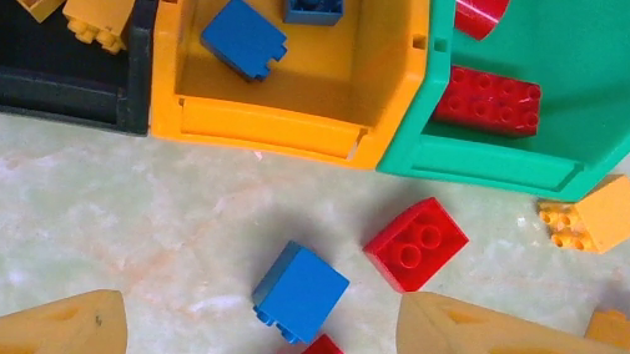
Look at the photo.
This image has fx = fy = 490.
If the arm slides the square red brick at (417, 242) to the left in the image, does that move it toward or away from the lone blue brick at (300, 293)?
=> Toward
Someone facing the camera is told to glance toward the square red brick at (417, 242). With 12 o'clock straight ahead, should they glance nearer 3 o'clock or 9 o'clock?
=> 9 o'clock
After the wrist spins the camera 360 degrees about its viewing axis, where does the edge yellow brick at (624, 333) appear, left or right?
=> Right
